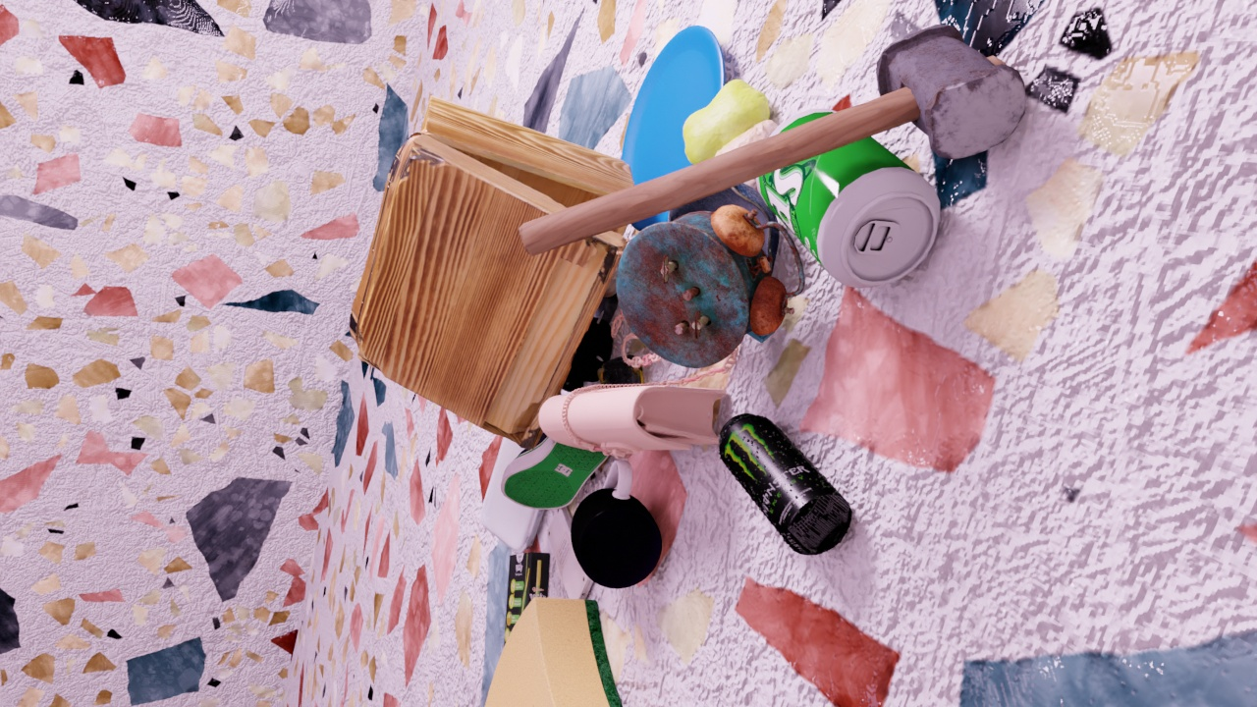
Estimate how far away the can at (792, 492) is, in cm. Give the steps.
Edges: (725, 422), (837, 543)
Physical size ≈ 12.6 cm
Size in the image = √((837 − 725)² + (543 − 422)²) = 165 px
Focal length ≈ 900 px
Depth = focal length × physical size / size in the image = 900 × 12.6 / 165 = 68.7 cm
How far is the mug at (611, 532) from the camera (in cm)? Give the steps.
Edges: (616, 459), (615, 588)
Physical size ≈ 13.0 cm
Size in the image = √((616 − 615)² + (588 − 459)²) = 129 px
Depth = focal length × physical size / size in the image = 900 × 13.0 / 129 = 90.7 cm
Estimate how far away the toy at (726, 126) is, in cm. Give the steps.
Edges: (682, 134), (768, 100)
Physical size ≈ 8.6 cm
Size in the image = √((768 − 682)² + (134 − 100)²) = 92 px
Depth = focal length × physical size / size in the image = 900 × 8.6 / 92 = 84.1 cm
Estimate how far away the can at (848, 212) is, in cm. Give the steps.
Edges: (804, 159), (909, 273)
Physical size ≈ 11.1 cm
Size in the image = √((909 − 804)² + (273 − 159)²) = 155 px
Depth = focal length × physical size / size in the image = 900 × 11.1 / 155 = 64.5 cm
